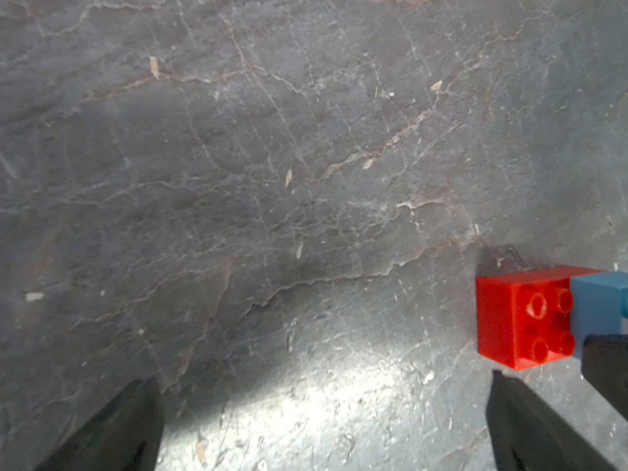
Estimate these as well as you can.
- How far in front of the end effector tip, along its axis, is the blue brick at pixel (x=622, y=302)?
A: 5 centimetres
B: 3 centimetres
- A
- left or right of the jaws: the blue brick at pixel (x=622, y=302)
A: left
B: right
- B
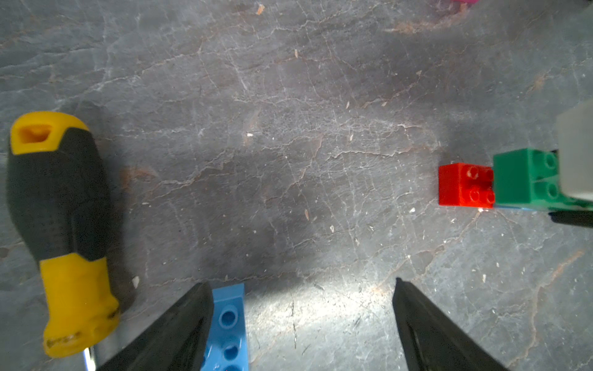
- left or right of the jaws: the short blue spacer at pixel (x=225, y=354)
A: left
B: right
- A
